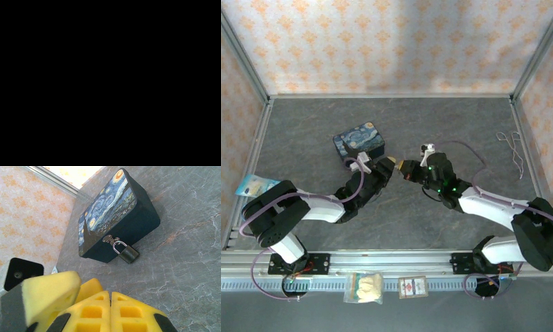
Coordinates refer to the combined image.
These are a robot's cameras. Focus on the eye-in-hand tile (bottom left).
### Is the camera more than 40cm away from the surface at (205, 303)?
Nope.

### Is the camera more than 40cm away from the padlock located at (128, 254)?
Nope.

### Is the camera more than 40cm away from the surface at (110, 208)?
Nope.

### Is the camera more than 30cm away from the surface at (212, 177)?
Nope.

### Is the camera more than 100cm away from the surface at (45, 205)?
Nope.

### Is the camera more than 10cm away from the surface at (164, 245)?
Yep.

